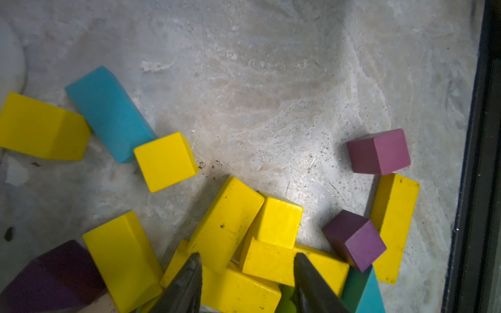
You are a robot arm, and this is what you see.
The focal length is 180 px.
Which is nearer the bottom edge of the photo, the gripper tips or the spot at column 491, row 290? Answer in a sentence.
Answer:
The spot at column 491, row 290 is nearer the bottom of the photo than the gripper tips.
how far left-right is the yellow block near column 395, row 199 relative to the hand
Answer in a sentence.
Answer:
My estimate is 134 millimeters to the right.
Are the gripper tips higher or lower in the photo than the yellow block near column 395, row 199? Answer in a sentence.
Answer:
In the photo, the gripper tips appear lower than the yellow block near column 395, row 199.
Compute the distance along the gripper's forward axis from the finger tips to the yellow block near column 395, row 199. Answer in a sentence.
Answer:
It's 64 millimeters.
